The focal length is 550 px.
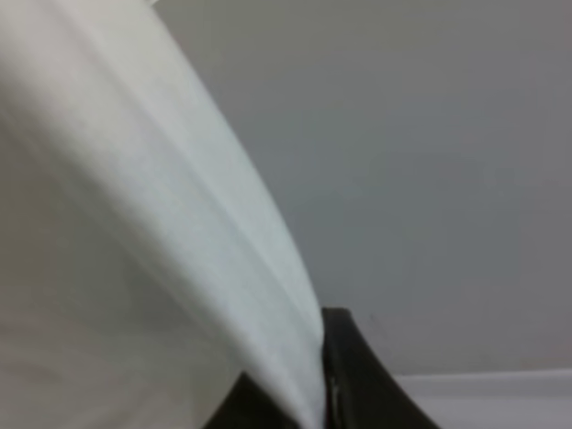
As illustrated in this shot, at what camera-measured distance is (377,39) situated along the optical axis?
38.6 cm

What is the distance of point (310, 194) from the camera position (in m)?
0.485

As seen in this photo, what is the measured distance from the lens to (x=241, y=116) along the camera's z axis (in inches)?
18.27

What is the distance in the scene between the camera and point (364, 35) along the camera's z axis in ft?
1.273

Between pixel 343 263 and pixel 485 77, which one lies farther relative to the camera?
pixel 343 263

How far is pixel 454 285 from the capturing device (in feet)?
1.552

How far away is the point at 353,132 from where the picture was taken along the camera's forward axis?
0.435 meters

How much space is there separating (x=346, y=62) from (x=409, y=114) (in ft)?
0.198

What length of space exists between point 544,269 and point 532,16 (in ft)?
0.645

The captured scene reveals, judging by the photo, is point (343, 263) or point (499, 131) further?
point (343, 263)

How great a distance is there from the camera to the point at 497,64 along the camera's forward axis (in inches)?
14.46

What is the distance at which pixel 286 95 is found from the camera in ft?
1.435

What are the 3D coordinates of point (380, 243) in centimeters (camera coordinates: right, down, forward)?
(8.3, 2.6, 48.8)

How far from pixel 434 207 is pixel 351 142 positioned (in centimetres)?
8.5

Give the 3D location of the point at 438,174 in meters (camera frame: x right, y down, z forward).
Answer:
(0.118, -0.030, 0.429)

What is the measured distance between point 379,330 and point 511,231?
6.07 inches

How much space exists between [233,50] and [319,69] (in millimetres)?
70

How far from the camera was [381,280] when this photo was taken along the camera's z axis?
50.6cm

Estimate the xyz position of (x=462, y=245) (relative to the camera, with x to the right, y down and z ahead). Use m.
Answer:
(0.144, 0.026, 0.457)

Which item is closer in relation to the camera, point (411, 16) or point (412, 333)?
point (411, 16)

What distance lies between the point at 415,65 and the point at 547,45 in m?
0.082
